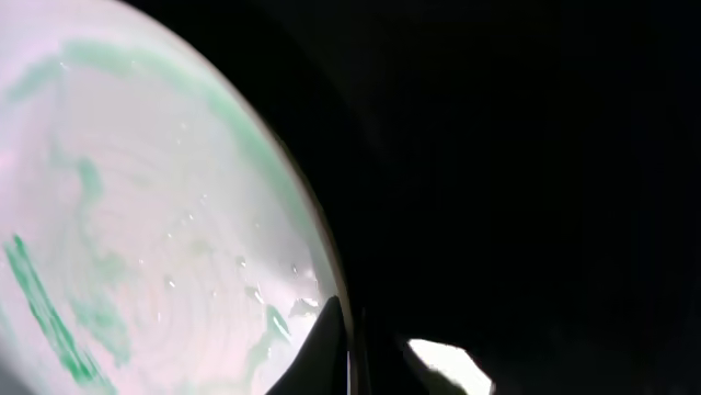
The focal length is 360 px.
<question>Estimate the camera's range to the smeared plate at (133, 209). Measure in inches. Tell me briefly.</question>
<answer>4.4 inches.</answer>
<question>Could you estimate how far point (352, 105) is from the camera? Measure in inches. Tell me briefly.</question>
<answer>Depth: 3.6 inches.</answer>
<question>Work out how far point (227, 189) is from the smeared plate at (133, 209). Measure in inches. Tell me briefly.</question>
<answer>It comes to 1.4 inches.</answer>
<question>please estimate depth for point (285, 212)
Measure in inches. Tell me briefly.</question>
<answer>I'd say 3.8 inches.</answer>
